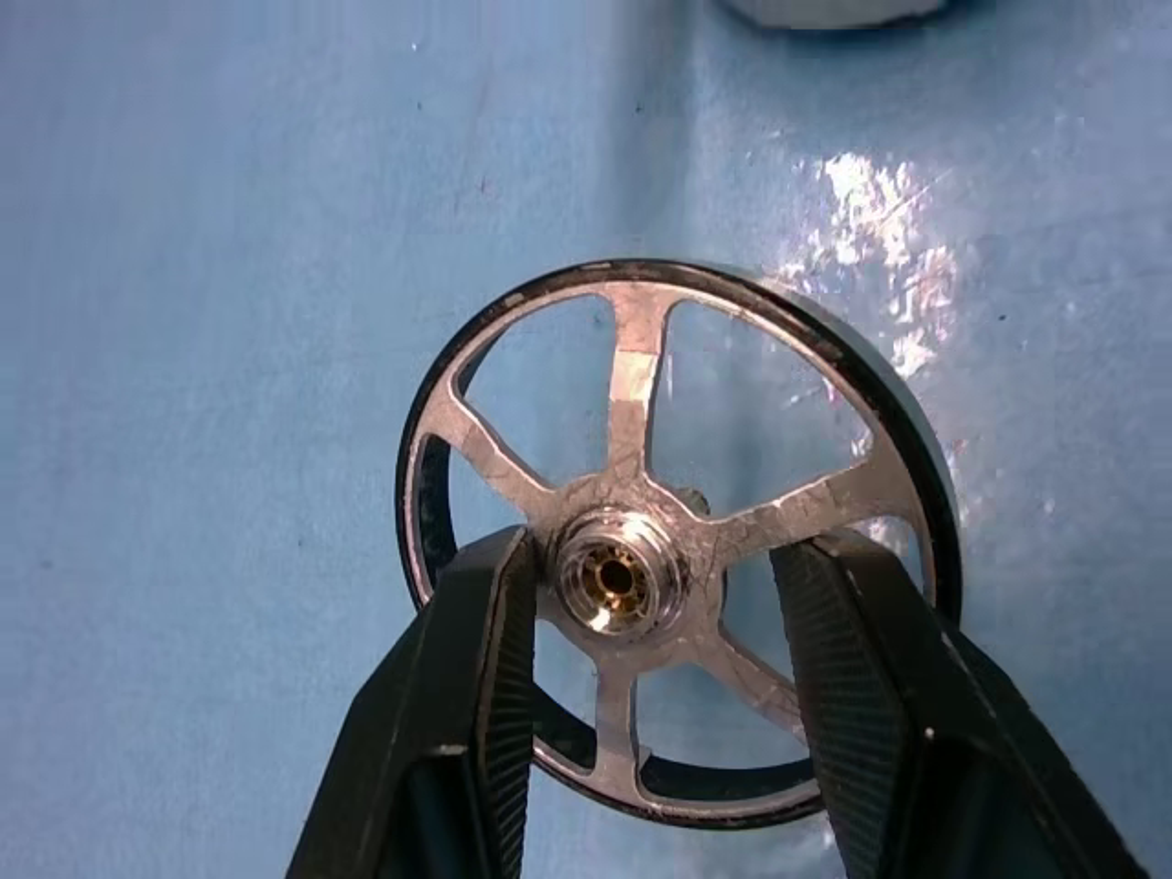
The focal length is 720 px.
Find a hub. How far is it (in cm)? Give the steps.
Position in the image: (619, 585)
Opposite edges: (557, 572), (680, 572)
Apparent span = 680 - 557 = 123 px
True span ≈ 1.7 cm
Depth = focal length * true span / apparent span = 720 * 1.7 / 123 = 10.0 cm
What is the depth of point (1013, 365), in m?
0.16
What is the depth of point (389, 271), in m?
0.23
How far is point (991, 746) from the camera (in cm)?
6.2
